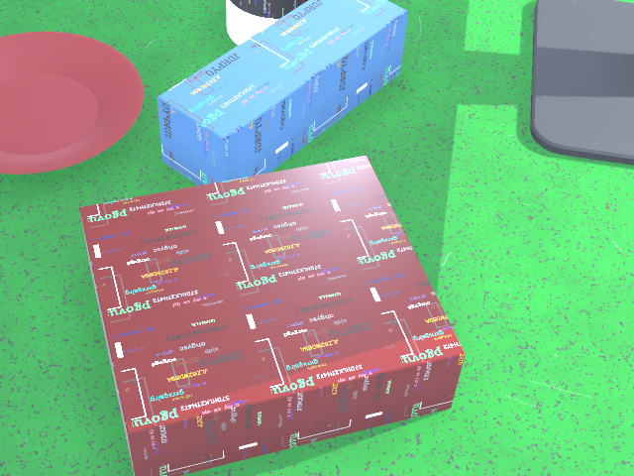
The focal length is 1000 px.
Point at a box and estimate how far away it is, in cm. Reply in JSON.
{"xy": [264, 315], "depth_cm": 60.6}
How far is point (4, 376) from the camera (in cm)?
63.9
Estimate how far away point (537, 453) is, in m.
0.620
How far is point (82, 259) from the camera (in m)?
0.708
